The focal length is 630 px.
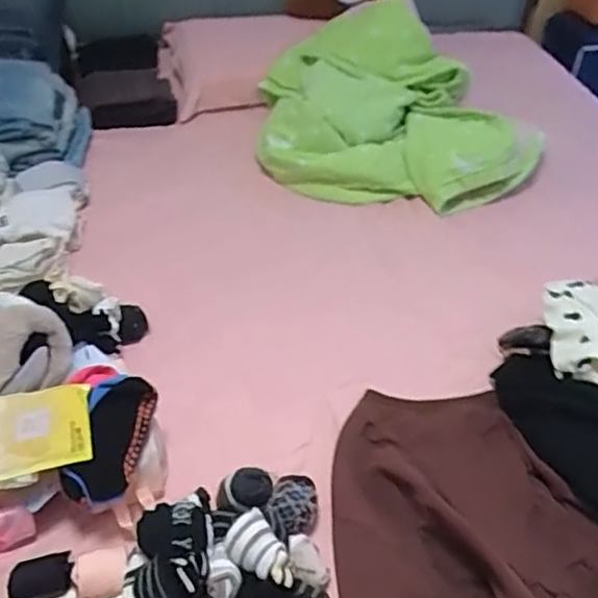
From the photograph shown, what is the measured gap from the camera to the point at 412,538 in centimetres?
83.2

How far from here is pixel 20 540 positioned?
2.747 feet

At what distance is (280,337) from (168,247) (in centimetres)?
56.0

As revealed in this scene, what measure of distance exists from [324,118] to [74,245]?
0.613m

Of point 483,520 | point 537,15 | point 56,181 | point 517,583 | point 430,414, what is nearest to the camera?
point 517,583

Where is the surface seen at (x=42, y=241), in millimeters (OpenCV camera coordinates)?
(-469, -105, 1163)

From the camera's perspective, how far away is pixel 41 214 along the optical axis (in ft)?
4.363

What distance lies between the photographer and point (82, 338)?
1009 millimetres

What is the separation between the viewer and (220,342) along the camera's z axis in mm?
1117

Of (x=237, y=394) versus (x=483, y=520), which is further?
(x=237, y=394)

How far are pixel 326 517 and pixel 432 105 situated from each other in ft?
3.355

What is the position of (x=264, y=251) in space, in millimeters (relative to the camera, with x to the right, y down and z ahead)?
(-88, -120, 1597)

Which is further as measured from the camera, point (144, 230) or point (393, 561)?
point (144, 230)

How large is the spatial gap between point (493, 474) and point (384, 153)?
2.577 feet

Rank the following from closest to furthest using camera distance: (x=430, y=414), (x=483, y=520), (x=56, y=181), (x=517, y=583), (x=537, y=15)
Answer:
(x=517, y=583), (x=483, y=520), (x=430, y=414), (x=56, y=181), (x=537, y=15)

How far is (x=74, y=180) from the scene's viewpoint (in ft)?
4.597

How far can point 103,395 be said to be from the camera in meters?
0.880

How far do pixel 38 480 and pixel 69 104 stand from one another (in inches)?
43.09

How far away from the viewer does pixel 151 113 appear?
168.5 cm

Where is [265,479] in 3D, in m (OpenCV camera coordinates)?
(-0.046, 0.246, 0.854)

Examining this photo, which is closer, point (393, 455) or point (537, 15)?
point (393, 455)

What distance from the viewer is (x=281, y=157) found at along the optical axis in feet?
4.748

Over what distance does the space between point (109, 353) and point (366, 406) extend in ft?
1.386
